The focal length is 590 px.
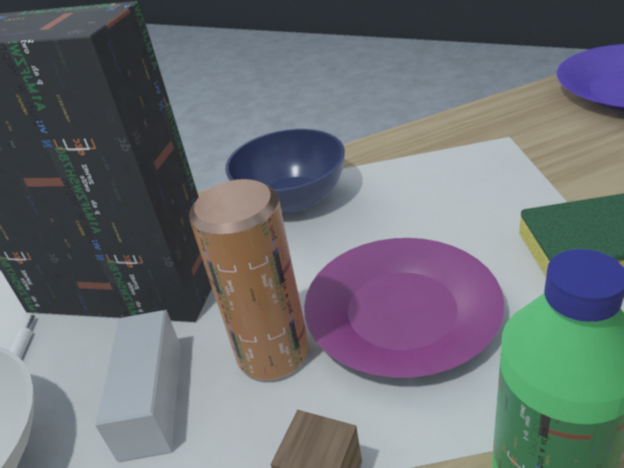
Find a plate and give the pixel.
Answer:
[404, 307]

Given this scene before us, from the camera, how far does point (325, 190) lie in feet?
1.736

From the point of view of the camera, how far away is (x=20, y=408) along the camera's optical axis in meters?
0.385

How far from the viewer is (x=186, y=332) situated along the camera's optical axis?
0.451 metres

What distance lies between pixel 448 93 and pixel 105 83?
2.231 m

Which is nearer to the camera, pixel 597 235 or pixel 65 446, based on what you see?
pixel 65 446

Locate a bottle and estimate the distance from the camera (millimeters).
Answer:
(565, 370), 243 millimeters

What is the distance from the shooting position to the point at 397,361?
386 mm

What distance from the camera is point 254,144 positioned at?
59.1 cm

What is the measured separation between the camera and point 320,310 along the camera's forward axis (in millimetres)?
433

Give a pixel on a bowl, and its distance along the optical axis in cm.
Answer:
(291, 165), 60.4 cm

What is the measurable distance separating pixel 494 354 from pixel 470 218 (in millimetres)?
155

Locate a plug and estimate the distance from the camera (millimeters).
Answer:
(23,338), 458 millimeters

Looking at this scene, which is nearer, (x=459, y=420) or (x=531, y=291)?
(x=459, y=420)

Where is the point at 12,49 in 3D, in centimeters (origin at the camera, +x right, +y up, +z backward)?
(-17.2, 10.6, -33.7)

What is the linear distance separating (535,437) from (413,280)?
0.197 metres

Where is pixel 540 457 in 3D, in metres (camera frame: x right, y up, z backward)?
(0.107, -0.105, -0.274)

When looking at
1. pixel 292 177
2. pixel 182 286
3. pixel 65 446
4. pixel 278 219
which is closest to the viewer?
pixel 278 219

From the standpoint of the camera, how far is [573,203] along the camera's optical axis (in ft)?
1.545

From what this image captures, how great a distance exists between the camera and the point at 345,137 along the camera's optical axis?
223.3cm

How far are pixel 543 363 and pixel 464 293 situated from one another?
18.4 cm
